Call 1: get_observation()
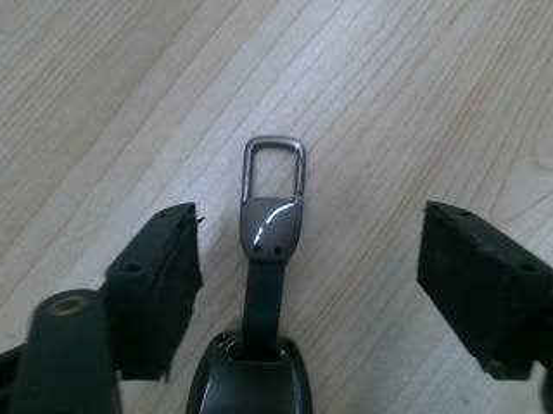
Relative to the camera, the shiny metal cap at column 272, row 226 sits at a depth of 0.119 m.
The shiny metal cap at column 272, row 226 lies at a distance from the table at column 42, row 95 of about 0.095 m.
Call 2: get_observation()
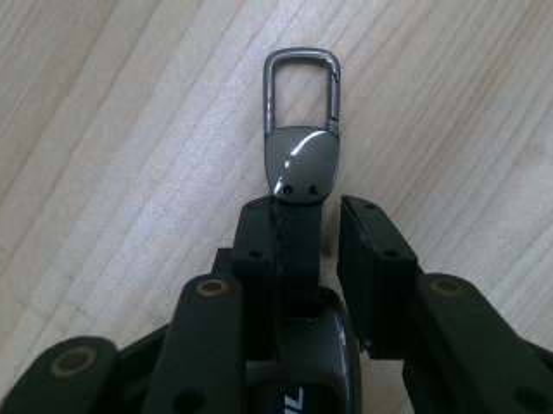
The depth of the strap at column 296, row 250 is 0.092 m.
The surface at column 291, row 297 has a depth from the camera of 0.094 m.
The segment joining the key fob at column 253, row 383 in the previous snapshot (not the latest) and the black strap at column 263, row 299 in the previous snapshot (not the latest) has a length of 0.025 m.
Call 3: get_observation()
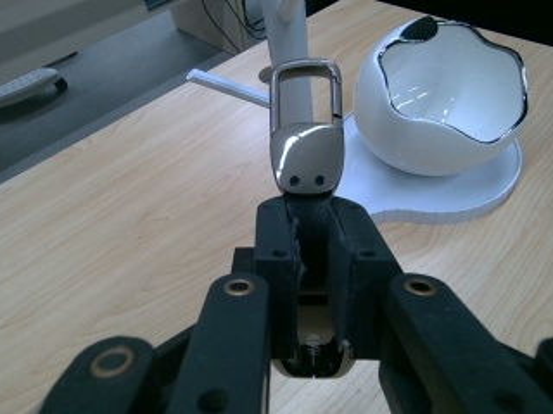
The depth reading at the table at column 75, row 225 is 0.355 m.
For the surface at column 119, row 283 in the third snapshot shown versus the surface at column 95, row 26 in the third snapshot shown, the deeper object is the surface at column 95, row 26 in the third snapshot shown.
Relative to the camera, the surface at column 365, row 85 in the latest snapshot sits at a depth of 0.295 m.
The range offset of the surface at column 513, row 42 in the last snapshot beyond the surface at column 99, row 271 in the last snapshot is 0.163 m.
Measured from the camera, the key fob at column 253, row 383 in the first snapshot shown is 0.113 m away.
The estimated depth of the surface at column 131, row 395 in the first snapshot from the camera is 0.128 m.
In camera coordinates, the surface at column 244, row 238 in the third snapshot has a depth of 0.324 m.
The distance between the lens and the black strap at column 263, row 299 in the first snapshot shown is 0.118 m.
